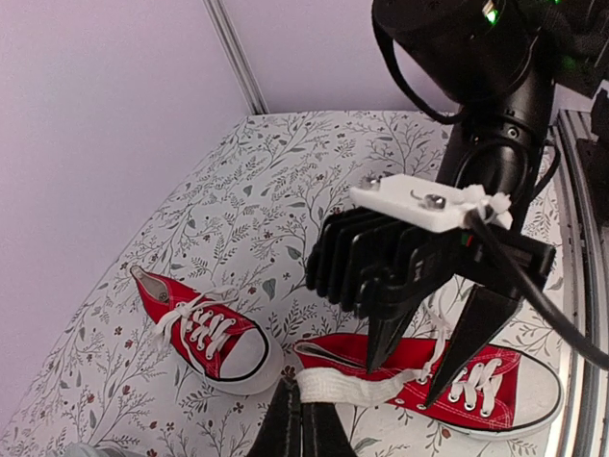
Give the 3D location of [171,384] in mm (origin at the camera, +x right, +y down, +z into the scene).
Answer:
(-164, 194, 354)

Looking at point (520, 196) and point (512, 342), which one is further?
point (512, 342)

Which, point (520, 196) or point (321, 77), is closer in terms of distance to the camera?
point (520, 196)

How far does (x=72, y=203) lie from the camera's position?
477 mm

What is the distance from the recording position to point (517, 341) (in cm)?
27.3

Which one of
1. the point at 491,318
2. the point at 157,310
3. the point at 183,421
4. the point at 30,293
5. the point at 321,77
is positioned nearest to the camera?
the point at 491,318

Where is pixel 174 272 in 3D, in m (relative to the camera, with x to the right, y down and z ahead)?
(-0.206, 0.071, 0.492)

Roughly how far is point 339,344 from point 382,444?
107 millimetres

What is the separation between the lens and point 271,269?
1.442ft

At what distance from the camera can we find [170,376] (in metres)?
0.36

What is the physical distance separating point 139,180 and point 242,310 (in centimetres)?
37.3

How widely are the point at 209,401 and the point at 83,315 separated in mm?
333

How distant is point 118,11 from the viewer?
464 millimetres

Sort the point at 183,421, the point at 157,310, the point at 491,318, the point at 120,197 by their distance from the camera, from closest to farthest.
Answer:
the point at 491,318, the point at 183,421, the point at 157,310, the point at 120,197

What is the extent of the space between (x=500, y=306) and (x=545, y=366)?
17.3 cm

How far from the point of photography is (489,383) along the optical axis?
22.2cm

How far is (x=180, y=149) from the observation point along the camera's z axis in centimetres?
67.2

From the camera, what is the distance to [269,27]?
655 mm

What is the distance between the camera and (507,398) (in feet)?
0.68

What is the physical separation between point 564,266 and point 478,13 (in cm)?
34.4

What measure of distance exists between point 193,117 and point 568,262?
2.446 ft

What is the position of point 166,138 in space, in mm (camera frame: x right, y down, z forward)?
(-291, -191, 636)

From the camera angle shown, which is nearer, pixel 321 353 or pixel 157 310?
pixel 321 353
